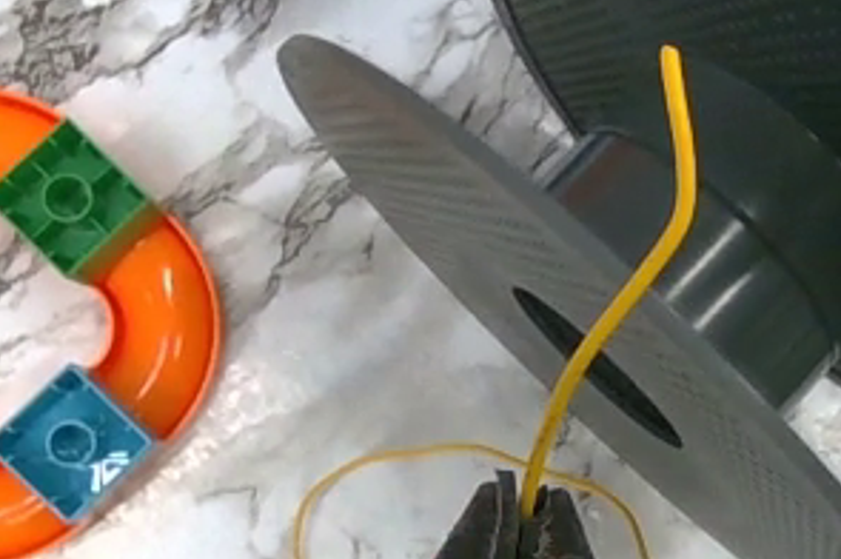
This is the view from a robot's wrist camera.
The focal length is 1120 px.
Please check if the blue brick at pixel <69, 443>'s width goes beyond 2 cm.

yep

